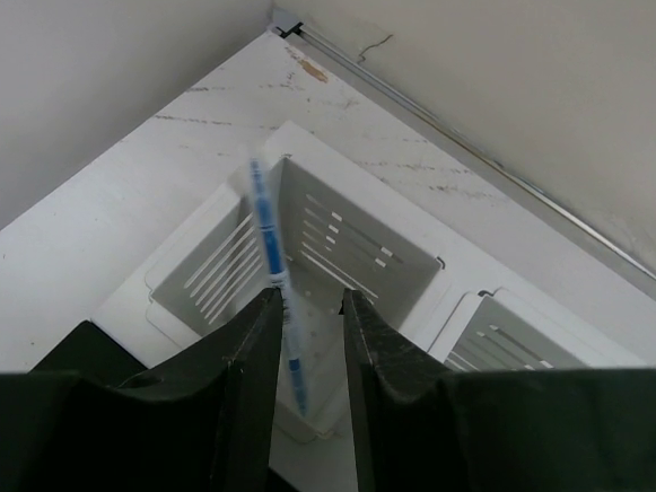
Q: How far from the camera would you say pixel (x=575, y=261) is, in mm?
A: 321 mm
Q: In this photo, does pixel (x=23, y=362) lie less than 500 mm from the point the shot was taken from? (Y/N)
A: Y
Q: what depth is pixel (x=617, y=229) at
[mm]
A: 334 mm
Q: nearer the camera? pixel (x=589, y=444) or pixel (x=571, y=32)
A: pixel (x=589, y=444)
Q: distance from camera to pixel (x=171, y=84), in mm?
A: 375 mm
